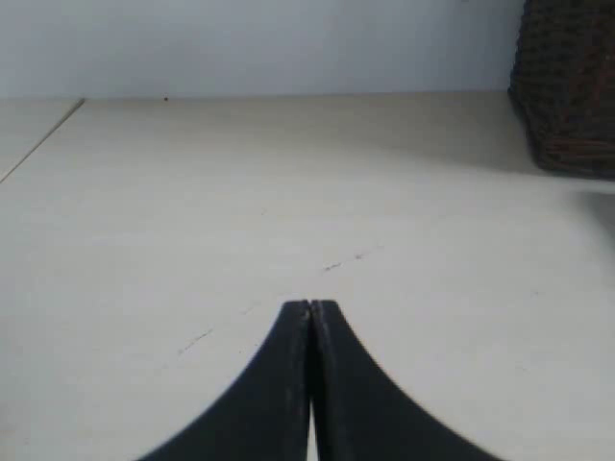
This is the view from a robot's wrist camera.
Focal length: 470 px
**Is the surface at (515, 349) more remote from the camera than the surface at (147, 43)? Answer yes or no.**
no

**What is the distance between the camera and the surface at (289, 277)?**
374 millimetres

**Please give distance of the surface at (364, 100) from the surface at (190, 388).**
461 millimetres

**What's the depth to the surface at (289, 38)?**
624 millimetres

